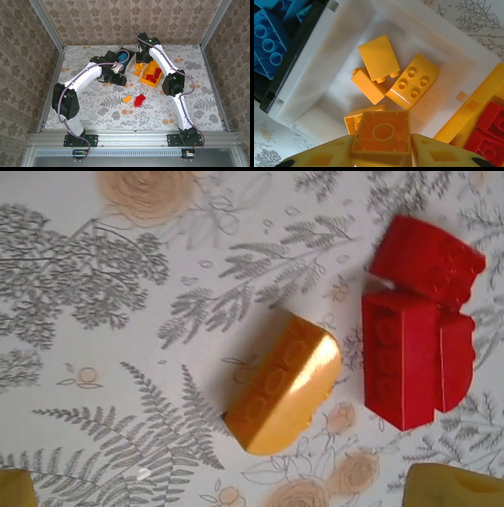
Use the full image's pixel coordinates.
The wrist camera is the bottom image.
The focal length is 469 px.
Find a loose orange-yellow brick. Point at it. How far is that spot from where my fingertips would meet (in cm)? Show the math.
Where the fingertips would meet: pixel (219, 488), depth ≈ 9.4 cm
Loose orange-yellow brick: pixel (281, 381), depth ≈ 20.8 cm
Forward = object depth − fingertip depth = 20.8 − 9.4 = 11.4 cm
Right of the fingertips ≈ 3.0 cm
Down from the fingertips ≈ -0.6 cm
Total distance = √(forward² + right² + down²) = √(11.4² + 3.0² + (-0.6)²) = 11.8 cm
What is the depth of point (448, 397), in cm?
23.1
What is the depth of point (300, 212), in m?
0.22
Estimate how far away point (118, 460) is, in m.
0.22
